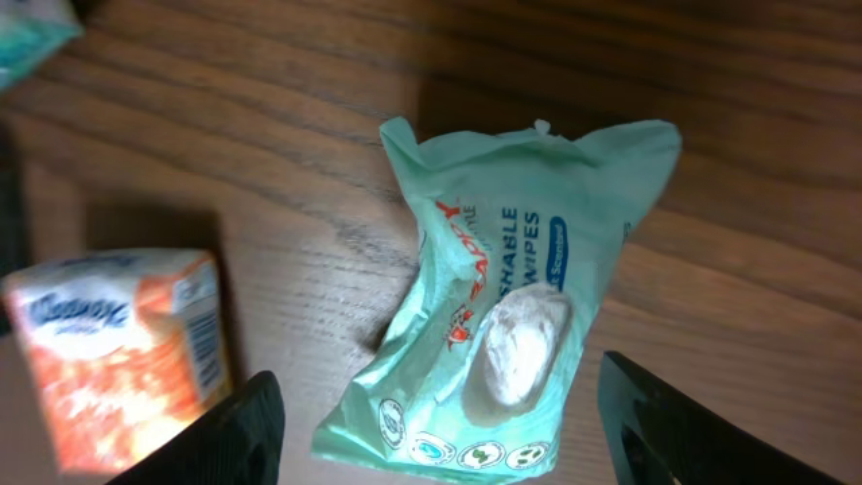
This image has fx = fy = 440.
<question>In the gripper's own coordinates, how far up or down is the mint wipes pack at (x=531, y=201) from its approach axis in centimeters?</question>
<answer>3.6 up</answer>
<question>Am I to the right of the mint wipes pack at (x=531, y=201), meaning I should slide left? Return a boolean.</question>
<answer>False</answer>
<question>Determine whether the teal wipes pack at (x=31, y=26) is within 7 cm of the end-effector fingertips. Return a boolean.</question>
<answer>False</answer>
<question>I want to know how far the mint wipes pack at (x=531, y=201) is from the camera. I need it in centimeters. Leave out the unit.</question>
<answer>10.6</answer>
